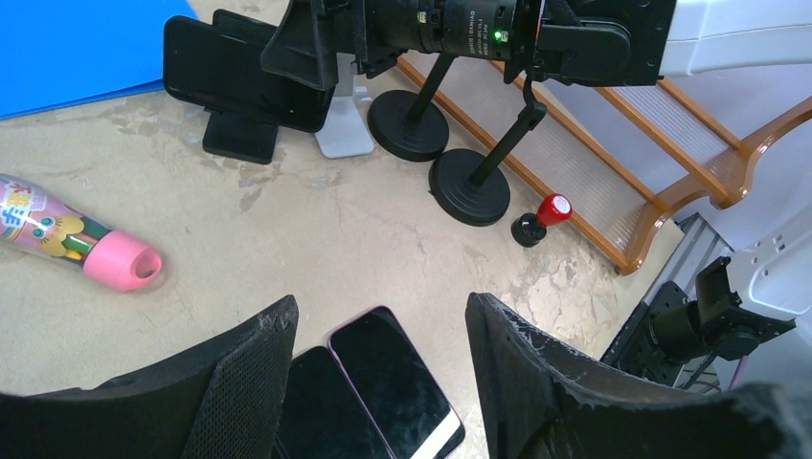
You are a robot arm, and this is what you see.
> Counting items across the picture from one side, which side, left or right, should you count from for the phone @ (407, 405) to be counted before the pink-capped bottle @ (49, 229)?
Right.
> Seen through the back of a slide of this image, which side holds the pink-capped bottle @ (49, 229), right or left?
Right.
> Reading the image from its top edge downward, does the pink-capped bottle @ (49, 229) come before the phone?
Yes.
